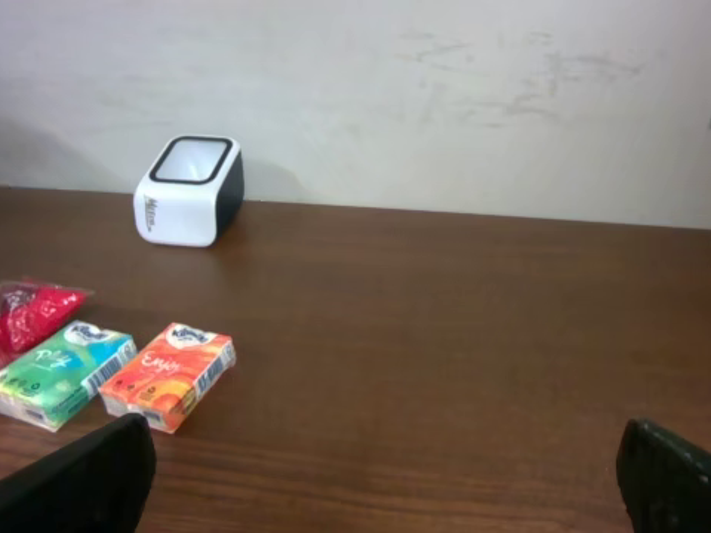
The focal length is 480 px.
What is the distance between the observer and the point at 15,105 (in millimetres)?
632

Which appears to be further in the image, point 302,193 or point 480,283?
point 302,193

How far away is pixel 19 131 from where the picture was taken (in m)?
0.649

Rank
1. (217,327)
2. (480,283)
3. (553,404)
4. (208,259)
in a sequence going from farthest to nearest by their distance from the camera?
(208,259)
(480,283)
(217,327)
(553,404)

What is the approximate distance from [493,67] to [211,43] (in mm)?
327

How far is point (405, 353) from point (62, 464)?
317 mm

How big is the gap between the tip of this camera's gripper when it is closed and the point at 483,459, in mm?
225

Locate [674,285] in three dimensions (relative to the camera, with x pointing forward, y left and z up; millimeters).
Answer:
(471, -327, -19)

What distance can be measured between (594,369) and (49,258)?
20.73 inches

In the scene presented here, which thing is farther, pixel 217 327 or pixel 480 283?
pixel 480 283

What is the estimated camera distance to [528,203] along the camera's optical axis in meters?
0.609

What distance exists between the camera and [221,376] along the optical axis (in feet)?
1.162

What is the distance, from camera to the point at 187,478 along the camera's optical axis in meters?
0.281

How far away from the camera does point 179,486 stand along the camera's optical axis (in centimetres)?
27.7

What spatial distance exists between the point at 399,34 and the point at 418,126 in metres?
0.104

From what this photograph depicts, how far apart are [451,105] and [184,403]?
1.430ft

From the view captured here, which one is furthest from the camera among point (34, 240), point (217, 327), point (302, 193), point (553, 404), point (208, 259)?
point (302, 193)

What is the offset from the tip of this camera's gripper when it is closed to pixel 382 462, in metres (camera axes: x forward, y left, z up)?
(0.194, -0.011, -0.084)

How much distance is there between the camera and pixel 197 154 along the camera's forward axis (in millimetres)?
553

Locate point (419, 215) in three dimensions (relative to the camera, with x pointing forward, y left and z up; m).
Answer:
(0.613, -0.083, 0.066)

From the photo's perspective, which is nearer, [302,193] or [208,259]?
[208,259]

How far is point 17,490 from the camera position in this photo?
0.066 m

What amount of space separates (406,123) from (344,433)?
1.296ft

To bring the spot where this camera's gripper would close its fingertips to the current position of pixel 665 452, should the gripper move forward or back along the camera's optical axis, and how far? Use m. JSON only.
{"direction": "back", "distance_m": 0.018}

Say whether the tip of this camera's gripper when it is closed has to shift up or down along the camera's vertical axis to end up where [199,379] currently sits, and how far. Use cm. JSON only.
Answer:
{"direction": "down", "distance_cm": 3.8}

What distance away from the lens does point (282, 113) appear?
23.31 inches

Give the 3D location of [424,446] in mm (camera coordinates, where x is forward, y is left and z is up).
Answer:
(299, -44, -113)
